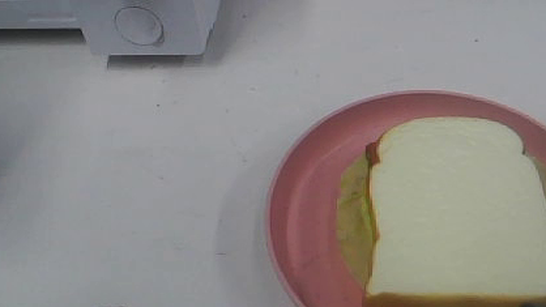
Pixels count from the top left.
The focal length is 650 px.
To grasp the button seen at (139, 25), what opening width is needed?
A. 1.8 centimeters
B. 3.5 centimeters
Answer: B
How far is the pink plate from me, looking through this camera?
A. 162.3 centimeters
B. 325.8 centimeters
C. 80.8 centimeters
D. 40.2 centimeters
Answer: D
